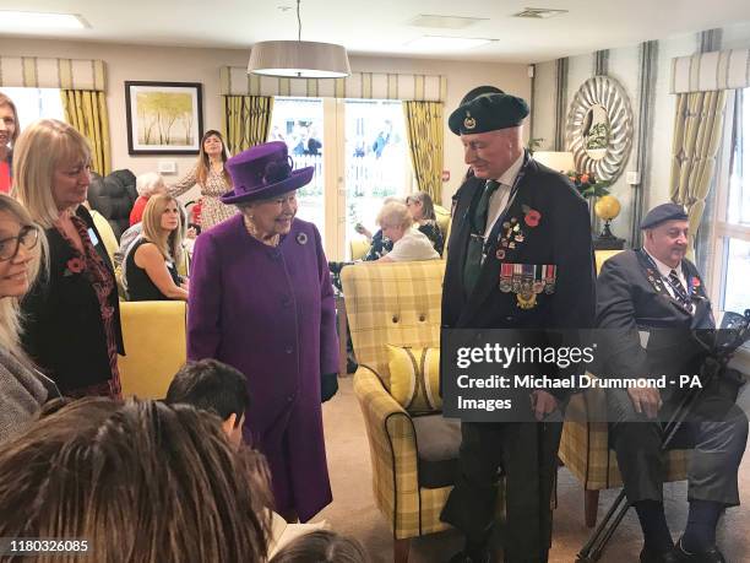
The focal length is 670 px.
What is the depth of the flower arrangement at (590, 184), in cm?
565.2
